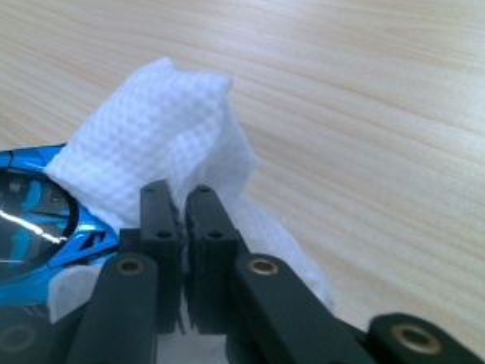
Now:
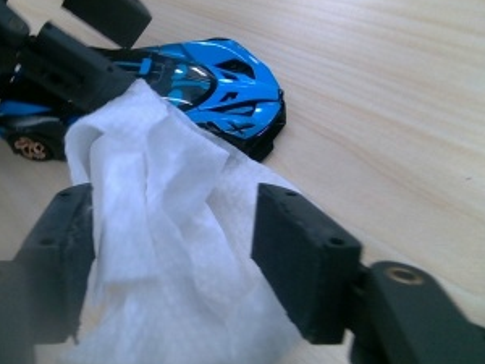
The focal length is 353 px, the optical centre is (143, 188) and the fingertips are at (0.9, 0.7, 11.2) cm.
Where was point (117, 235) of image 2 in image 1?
out of view
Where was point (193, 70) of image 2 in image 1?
[47, 196]
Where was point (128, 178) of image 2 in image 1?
out of view
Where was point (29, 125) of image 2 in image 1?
out of view
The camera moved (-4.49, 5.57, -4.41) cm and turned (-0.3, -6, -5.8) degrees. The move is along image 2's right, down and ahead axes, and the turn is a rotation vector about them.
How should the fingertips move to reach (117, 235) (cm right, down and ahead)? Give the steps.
In image 1: out of view, so can't triangulate
Depth by eye ~ 9.7 cm
Right of the camera = (x - centre x) * depth / focal length = (117 - 143) * 9.7 / 353 = -0.7 cm
Down from the camera = (y - centre y) * depth / focal length = (235 - 188) * 9.7 / 353 = 1.3 cm
From the fingertips = (right, down, depth) - fingertips = (-0.7, 1.3, 9.7) - (0.9, 0.7, 11.2) = (-1.6, 0.6, -1.5) cm
Between the fingers? yes
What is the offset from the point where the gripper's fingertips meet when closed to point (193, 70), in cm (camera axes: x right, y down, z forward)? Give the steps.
In image 1: (47, 196)
Lens distortion: small
Without the rotation = (47, 196) rotated by (0.3, 6, 5.8) degrees = (85, 186)
Parallax in y = 186 - 70 = 116 px
Pixels from centre = 186 - 188 = -2 px
Depth = (focal length * move down - pixels from centre * move ahead) / parallax = (353 * 5.57 - (-2) * (-4.41)) / 116 = (1966.21 - 8.82) / 116 = 1957.39 / 116 = 16.9 cm
Right of the camera = (x - centre x) * depth / focal length = (193 - 143) * 16.9 / 353 = 2.4 cm
Down from the camera = (y - centre y) * depth / focal length = (70 - 188) * 16.9 / 353 = -5.6 cm
From the fingertips = (right, down, depth) - fingertips = (2.4, -5.6, 16.9) - (0.9, 0.7, 11.2) = (1.5, -6.3, 5.7) cm
Between the fingers? no
